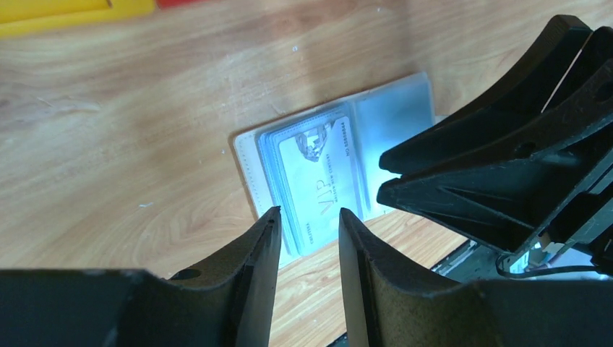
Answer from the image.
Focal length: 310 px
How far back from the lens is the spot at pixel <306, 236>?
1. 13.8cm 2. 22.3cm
2

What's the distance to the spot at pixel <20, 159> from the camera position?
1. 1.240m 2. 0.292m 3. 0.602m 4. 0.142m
4

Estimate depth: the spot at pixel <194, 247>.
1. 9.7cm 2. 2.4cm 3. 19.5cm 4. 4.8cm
3

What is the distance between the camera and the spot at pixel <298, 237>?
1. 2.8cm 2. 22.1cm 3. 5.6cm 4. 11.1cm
2

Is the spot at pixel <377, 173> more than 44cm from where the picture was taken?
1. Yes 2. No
2

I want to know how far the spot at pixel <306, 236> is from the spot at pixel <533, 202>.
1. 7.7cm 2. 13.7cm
2

